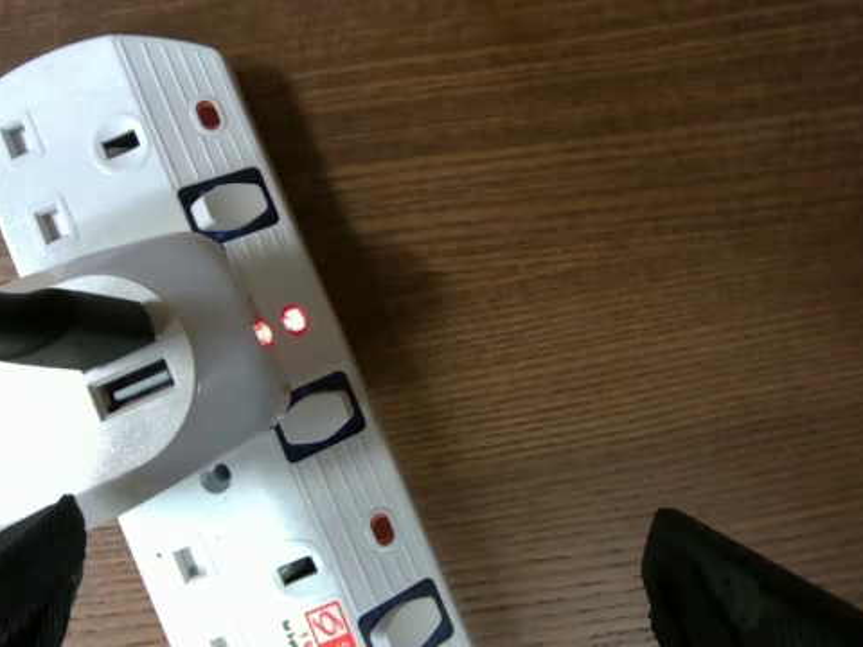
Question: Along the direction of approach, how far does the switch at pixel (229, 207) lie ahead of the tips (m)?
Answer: 0.066

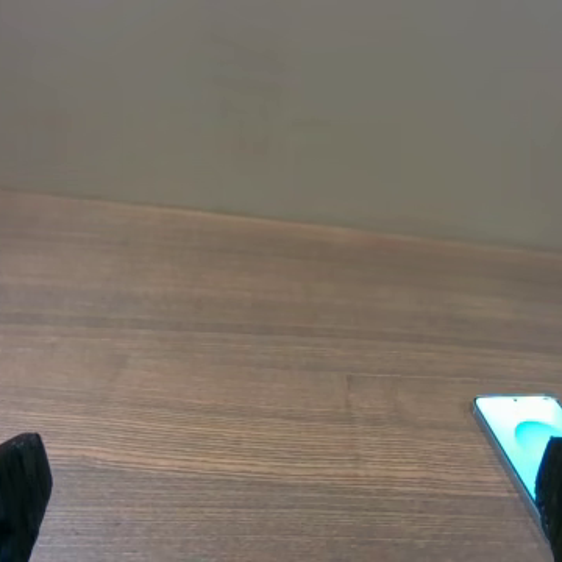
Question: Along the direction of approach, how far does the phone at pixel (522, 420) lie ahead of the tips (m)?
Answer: 0.208

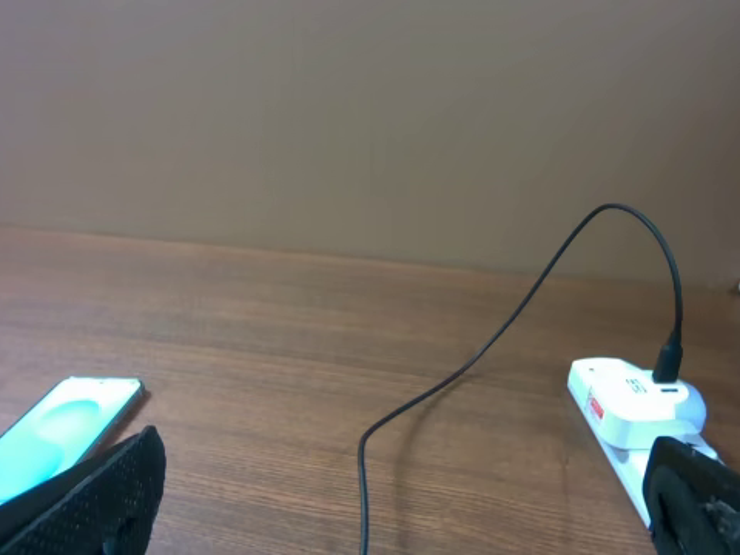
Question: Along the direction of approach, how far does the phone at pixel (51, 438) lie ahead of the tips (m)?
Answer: 0.185

